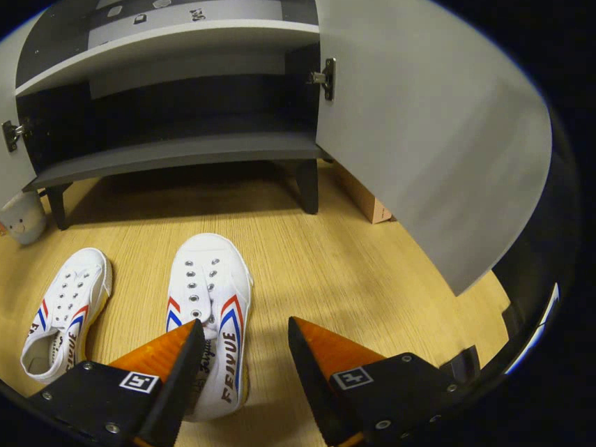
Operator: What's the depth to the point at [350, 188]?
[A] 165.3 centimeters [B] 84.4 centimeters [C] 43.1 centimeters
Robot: C
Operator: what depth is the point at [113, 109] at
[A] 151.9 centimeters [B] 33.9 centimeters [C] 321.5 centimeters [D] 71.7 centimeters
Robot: B
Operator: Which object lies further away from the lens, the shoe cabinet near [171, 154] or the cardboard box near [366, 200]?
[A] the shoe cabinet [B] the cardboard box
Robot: B
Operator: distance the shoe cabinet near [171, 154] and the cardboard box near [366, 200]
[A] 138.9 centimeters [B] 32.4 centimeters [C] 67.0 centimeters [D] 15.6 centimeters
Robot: B
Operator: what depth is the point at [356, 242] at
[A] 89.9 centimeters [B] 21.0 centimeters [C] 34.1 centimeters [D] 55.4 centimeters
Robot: C
